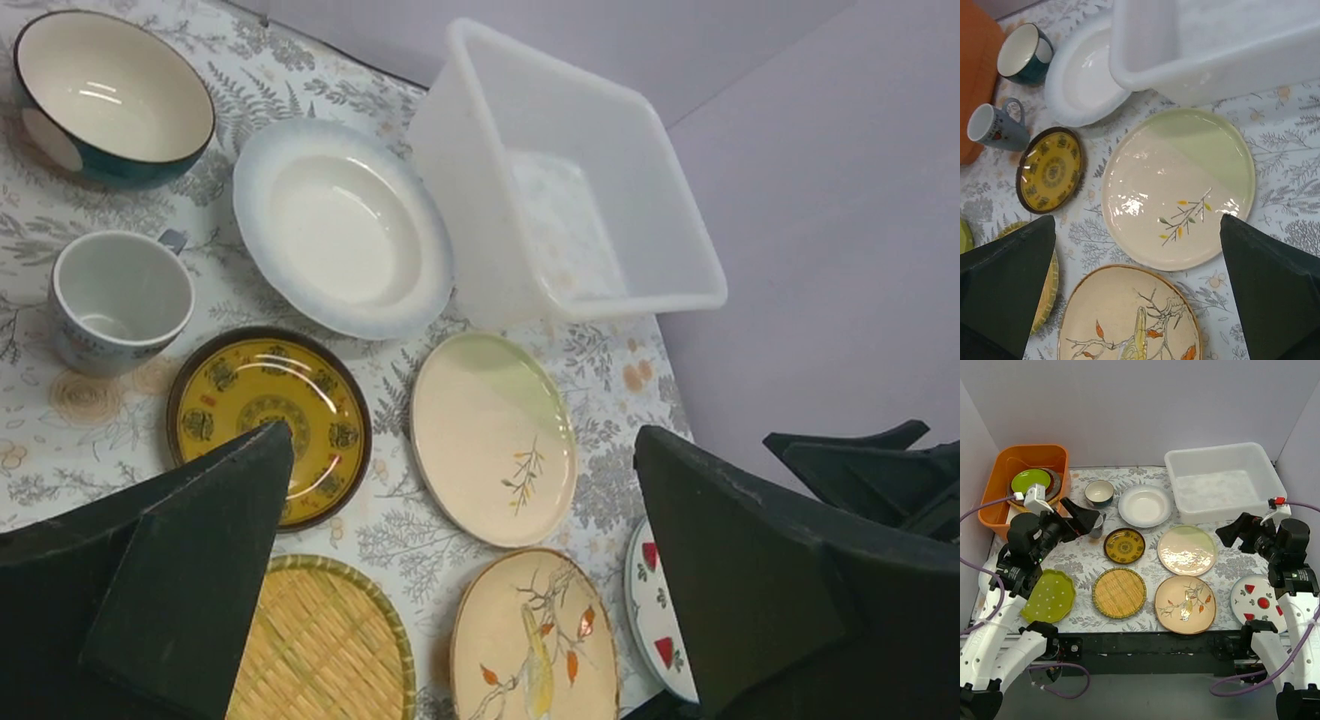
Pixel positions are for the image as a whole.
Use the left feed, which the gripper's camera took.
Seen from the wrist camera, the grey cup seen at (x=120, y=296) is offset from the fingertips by 0.208 m left.
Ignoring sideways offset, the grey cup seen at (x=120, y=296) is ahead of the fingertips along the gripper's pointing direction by 0.173 m.
